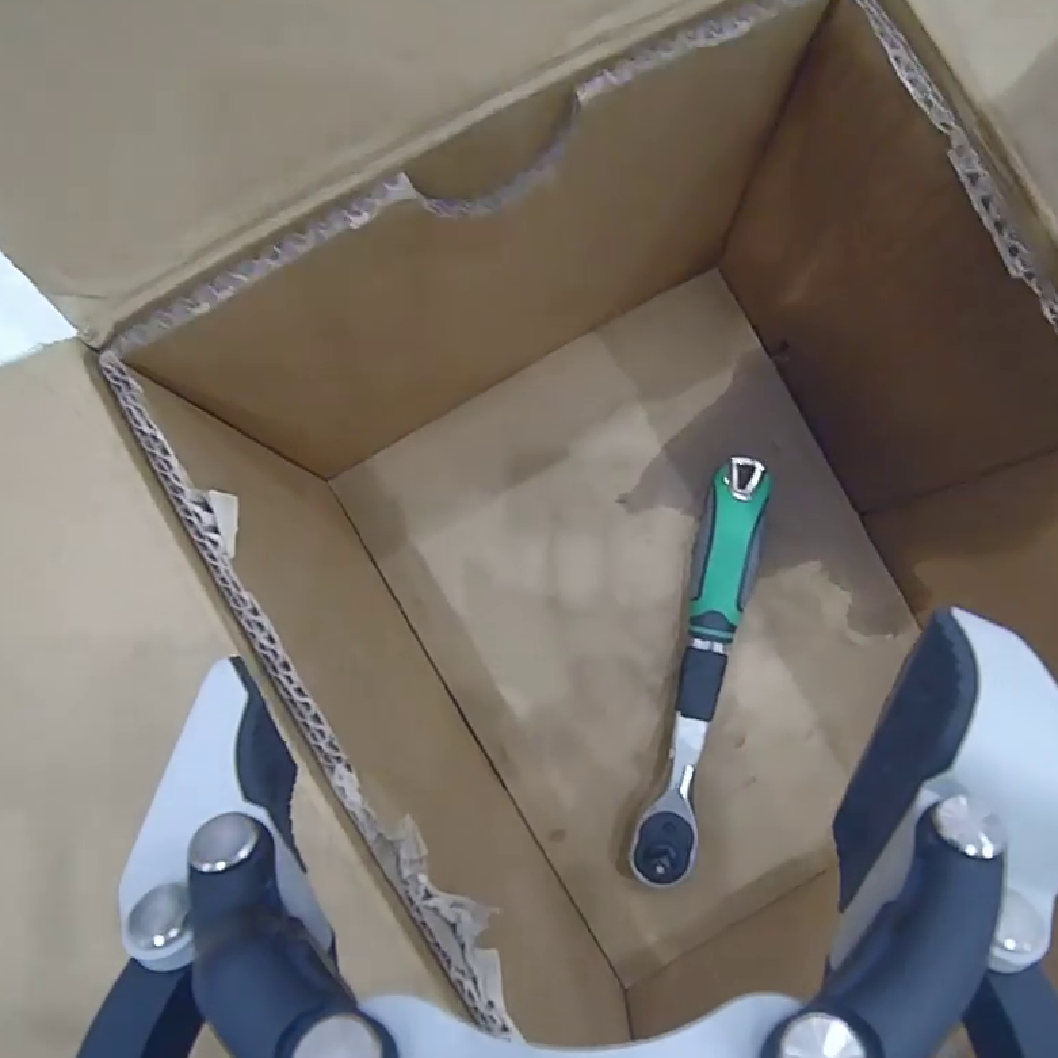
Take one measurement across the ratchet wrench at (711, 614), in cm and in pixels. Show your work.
Actual size ≈ 20.1 cm
Edges: (656, 886), (744, 455)
Apparent size = √((744 − 656)² + (886 − 455)²) = 440 px
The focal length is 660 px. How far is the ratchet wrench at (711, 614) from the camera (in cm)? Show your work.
Distance from the camera = focal length × actual size / apparent size = 660 × 20.1 / 440 = 30.2 cm
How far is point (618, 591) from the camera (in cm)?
31.6
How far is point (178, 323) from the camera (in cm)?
16.0
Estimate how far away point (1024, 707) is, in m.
0.081
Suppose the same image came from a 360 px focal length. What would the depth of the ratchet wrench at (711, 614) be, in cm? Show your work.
Distance from the camera = focal length × actual size / apparent size = 360 × 20.1 / 440 = 16.4 cm
